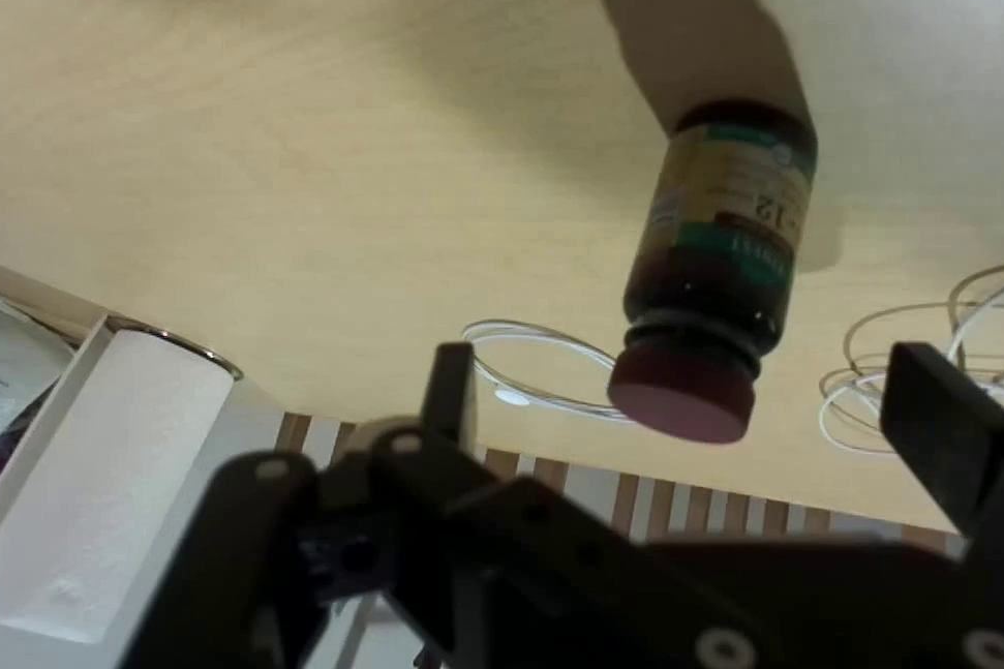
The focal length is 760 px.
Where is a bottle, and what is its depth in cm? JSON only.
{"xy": [715, 264], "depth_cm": 20.8}
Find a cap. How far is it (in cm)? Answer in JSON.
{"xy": [682, 391], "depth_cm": 20.0}
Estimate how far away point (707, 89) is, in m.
0.238
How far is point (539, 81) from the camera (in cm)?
25.7
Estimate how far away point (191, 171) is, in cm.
39.9
